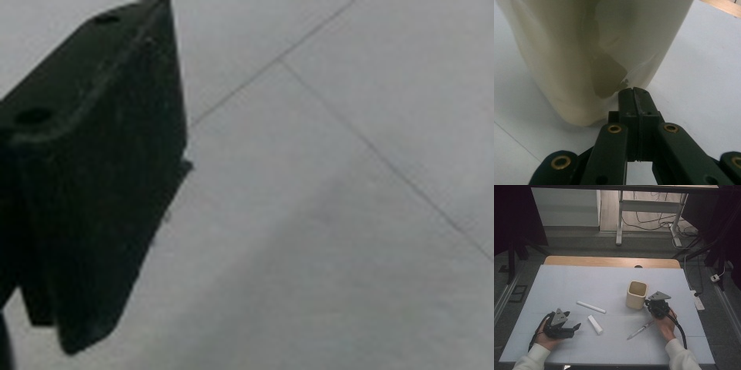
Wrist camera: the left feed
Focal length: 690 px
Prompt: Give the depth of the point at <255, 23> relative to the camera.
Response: 15.6 centimeters.

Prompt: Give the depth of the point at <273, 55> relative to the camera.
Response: 15.1 centimeters.

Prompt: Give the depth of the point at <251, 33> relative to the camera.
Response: 15.5 centimeters.

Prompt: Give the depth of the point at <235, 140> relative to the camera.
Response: 14.4 centimeters.

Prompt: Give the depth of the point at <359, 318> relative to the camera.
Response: 12.3 centimeters.

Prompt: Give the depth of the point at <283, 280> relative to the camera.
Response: 12.9 centimeters.

